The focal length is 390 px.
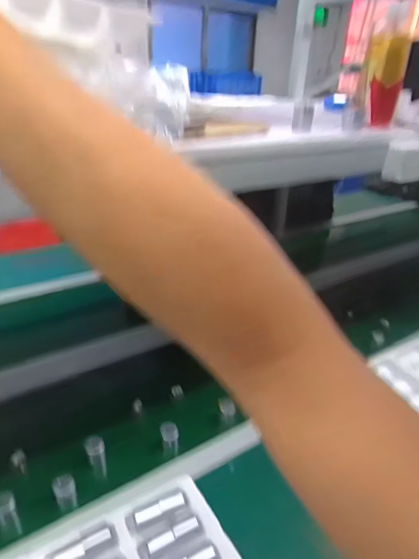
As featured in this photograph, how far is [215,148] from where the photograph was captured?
21.85 inches

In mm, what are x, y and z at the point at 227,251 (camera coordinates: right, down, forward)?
(9, -14, 194)

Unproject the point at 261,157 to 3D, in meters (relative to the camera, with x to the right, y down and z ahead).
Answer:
(0.072, -0.170, 0.544)

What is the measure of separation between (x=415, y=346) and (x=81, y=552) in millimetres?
745

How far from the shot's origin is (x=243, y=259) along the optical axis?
19.4 centimetres

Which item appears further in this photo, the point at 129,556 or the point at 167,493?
the point at 167,493

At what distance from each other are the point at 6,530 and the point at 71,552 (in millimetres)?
130

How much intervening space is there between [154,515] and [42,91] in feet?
1.776

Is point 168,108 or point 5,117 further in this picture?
point 168,108

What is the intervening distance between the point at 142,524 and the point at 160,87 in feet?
1.784

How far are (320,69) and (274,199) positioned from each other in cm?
45.8

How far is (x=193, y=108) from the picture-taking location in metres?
0.545

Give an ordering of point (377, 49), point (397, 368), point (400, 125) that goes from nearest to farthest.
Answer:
1. point (377, 49)
2. point (400, 125)
3. point (397, 368)

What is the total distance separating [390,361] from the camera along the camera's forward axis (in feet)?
2.723

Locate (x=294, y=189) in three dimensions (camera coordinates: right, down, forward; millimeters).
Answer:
(387, -406, 1765)

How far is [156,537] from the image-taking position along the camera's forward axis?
50.7 cm

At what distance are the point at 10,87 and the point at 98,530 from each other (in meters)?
0.538

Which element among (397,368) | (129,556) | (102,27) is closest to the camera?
(102,27)

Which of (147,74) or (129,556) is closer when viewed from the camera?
(147,74)

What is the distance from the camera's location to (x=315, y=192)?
1.726 m

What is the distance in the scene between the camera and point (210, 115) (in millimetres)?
550

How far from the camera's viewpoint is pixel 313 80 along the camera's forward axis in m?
1.275

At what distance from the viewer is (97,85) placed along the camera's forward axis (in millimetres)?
389
